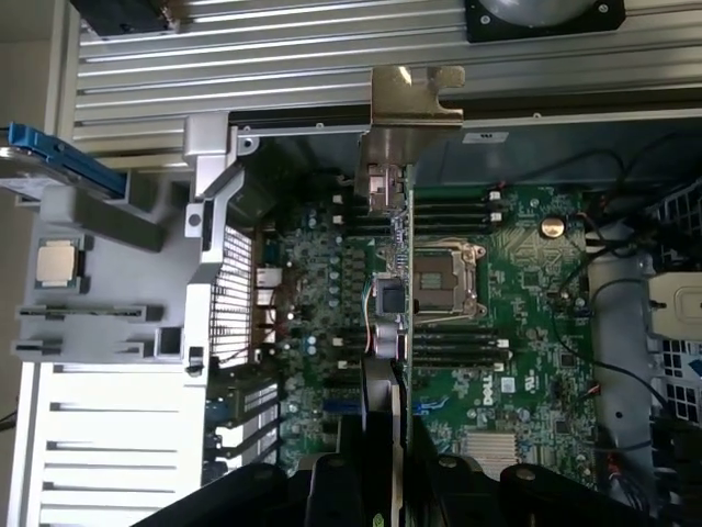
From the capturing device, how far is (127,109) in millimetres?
497

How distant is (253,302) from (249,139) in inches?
6.24

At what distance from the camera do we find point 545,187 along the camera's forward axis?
40.8cm

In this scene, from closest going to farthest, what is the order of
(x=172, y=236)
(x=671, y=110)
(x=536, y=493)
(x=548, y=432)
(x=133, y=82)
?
(x=536, y=493) < (x=671, y=110) < (x=548, y=432) < (x=172, y=236) < (x=133, y=82)

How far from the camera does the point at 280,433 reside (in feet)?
1.34

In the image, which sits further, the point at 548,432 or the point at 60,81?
the point at 60,81

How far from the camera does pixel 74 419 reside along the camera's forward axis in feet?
1.50

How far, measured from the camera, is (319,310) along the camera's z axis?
16.50 inches

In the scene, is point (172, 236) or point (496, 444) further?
point (172, 236)

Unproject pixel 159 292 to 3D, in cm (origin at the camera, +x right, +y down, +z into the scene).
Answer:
(-20.2, 2.5, 45.5)

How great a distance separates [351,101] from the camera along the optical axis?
46.9 cm

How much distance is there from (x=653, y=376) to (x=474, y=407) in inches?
6.53

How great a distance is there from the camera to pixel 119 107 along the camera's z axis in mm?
500

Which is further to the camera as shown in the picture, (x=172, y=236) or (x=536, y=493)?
(x=172, y=236)

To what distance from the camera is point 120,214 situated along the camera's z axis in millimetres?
389

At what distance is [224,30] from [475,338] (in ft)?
1.44

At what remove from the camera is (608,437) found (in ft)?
1.25

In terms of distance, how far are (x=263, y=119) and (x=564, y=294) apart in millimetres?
295

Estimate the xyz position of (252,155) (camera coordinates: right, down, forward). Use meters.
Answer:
(-0.069, -0.081, 0.307)

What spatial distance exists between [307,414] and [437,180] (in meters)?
0.25

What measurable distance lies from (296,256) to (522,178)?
8.84 inches

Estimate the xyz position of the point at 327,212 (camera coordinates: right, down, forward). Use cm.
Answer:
(-2.3, -5.6, 43.1)

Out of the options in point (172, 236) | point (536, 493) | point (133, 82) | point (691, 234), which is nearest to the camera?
point (536, 493)
